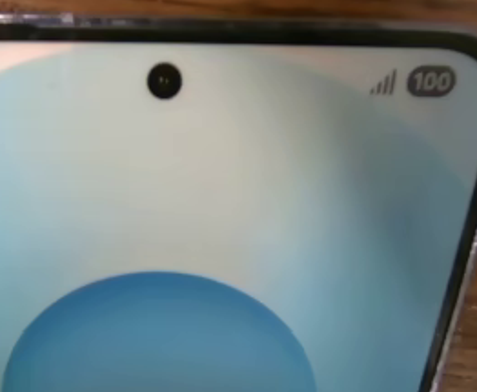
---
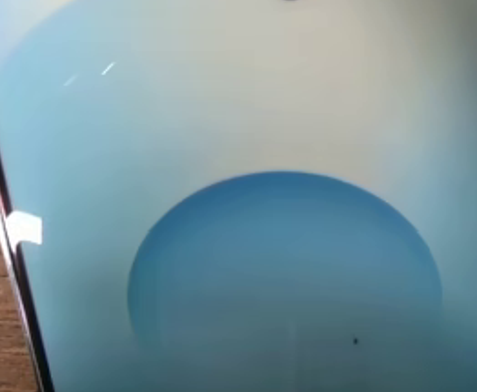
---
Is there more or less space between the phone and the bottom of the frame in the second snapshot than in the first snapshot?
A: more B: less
A: more

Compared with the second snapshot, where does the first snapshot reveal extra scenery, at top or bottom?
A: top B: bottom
A: top

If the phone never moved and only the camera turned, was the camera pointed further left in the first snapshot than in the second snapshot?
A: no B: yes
A: no

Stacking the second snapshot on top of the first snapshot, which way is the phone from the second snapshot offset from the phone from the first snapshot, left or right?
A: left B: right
B: right

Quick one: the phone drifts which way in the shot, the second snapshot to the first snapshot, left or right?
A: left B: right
A: left

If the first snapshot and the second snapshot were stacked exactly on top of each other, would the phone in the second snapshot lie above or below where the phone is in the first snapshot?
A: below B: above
B: above

